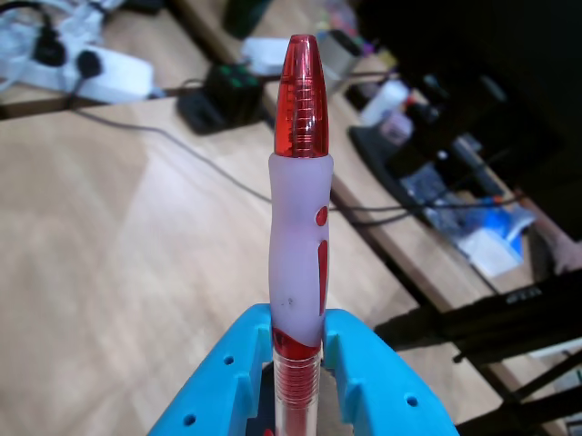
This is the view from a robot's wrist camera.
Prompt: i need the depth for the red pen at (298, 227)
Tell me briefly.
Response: That's 11.5 centimeters.

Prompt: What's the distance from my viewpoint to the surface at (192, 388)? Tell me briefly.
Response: Roughly 9.3 centimeters from the viewpoint.

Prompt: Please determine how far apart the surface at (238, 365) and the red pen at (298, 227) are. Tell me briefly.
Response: About 5.1 centimeters, straight-line.

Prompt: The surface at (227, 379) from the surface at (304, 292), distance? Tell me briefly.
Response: Around 4.3 centimeters.

